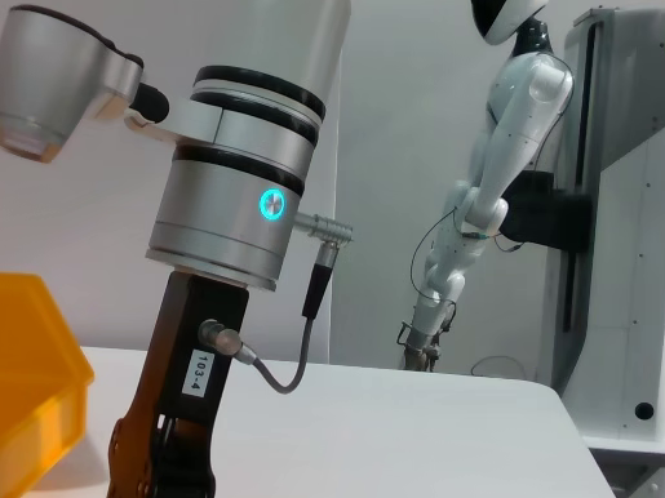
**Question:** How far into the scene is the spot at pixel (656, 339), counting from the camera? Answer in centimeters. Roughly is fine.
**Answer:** 191 centimeters

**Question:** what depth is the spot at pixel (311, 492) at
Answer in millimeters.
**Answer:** 467 millimeters

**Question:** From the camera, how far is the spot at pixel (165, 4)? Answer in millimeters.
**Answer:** 744 millimeters

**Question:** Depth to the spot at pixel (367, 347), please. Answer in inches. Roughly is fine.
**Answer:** 112 inches

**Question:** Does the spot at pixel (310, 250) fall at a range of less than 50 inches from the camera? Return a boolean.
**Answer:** True

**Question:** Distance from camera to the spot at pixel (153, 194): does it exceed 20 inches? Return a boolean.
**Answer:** True

